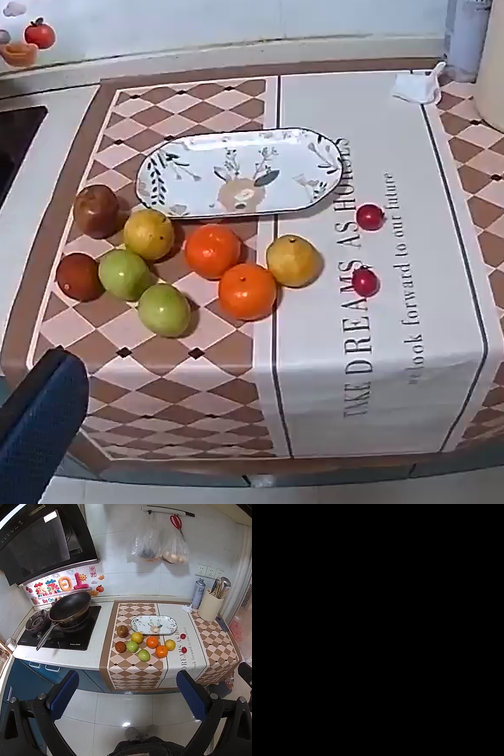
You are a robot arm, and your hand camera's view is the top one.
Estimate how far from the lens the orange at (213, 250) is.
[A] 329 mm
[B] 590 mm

[B]

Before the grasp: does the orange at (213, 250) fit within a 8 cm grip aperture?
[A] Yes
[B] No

[A]

